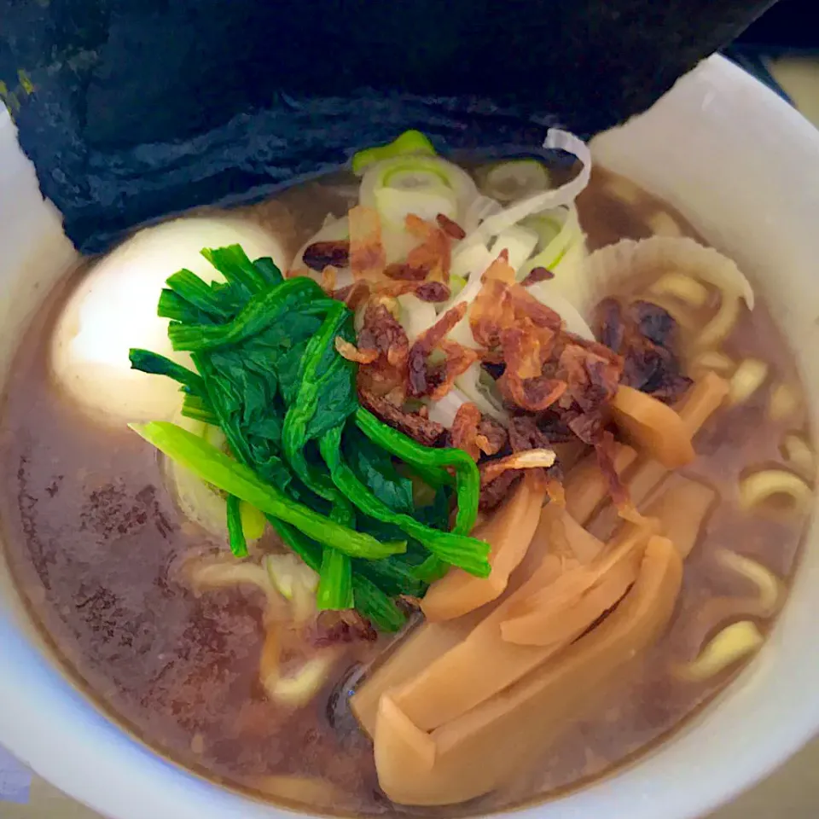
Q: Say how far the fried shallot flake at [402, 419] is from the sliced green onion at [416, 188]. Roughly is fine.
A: 64 mm
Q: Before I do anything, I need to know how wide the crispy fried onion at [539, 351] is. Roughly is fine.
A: 19 mm
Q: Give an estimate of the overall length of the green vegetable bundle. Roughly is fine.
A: 81 mm
